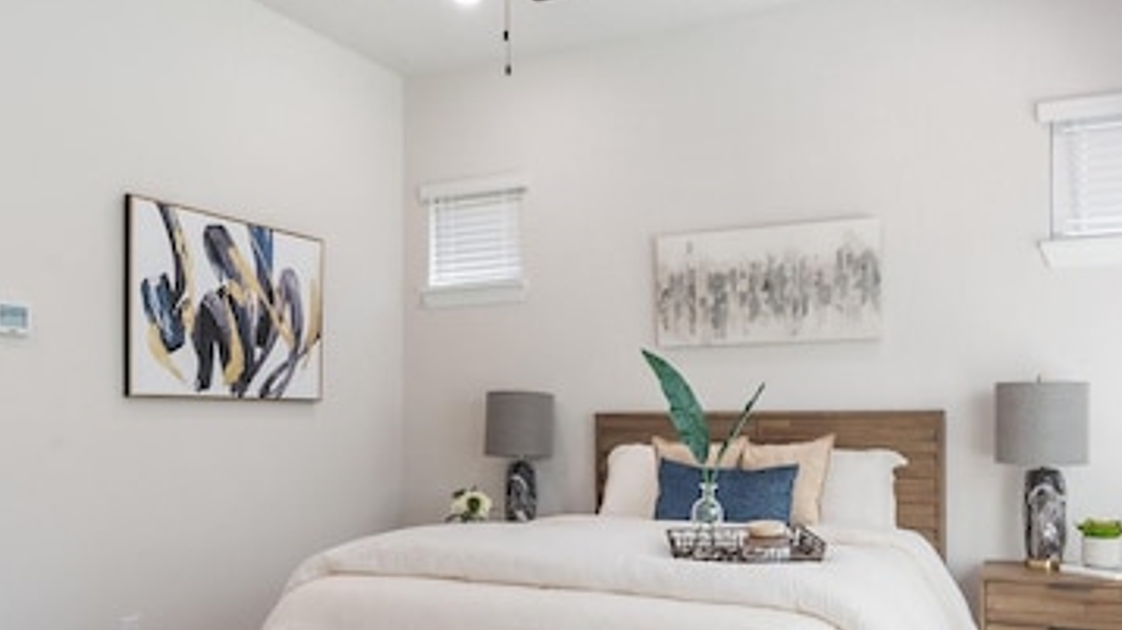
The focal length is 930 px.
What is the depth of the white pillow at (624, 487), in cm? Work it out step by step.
Edges: (630, 443), (630, 518)
Actual size ≈ 31.9 cm
Size in the image = 518 - 443 = 75 px
Distance = focal length * actual size / size in the image = 930 * 31.9 / 75 = 395.6 cm
